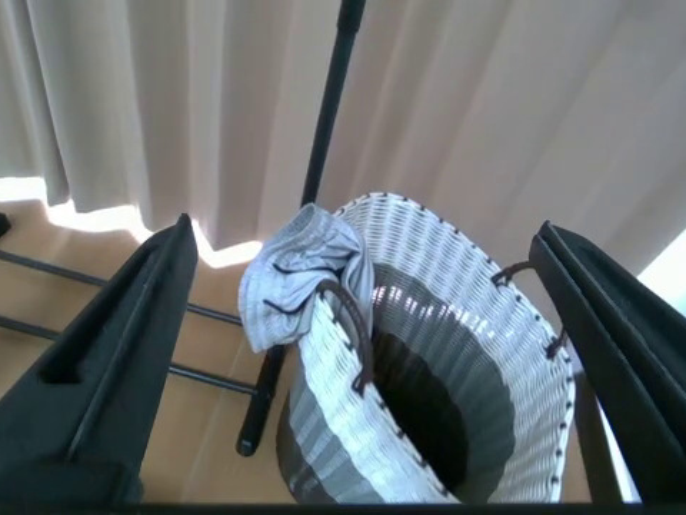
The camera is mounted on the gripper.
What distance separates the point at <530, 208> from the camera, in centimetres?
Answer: 105.9 cm.
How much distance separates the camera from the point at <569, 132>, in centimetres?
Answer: 91.9 cm.
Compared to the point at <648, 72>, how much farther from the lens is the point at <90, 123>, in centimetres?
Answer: 12.9 cm.
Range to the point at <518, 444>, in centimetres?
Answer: 64.8 cm.
